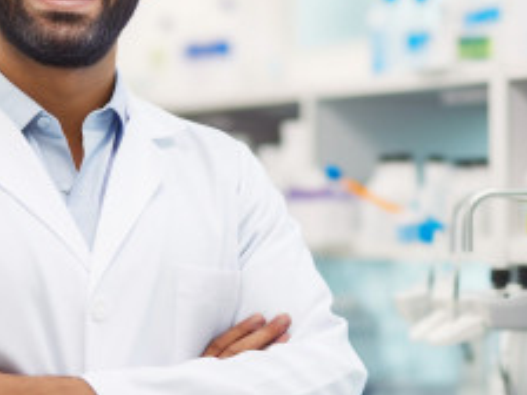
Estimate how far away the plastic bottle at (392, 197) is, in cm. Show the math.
Opposite edges: (393, 155), (383, 251)
Real size ≈ 18.4 cm
Size in pixels = √((393 - 383)² + (251 - 155)²) = 97 px
Focal length ≈ 1730 px
Depth = focal length · real size / size in pixels = 1730 · 18.4 / 97 = 328.2 cm
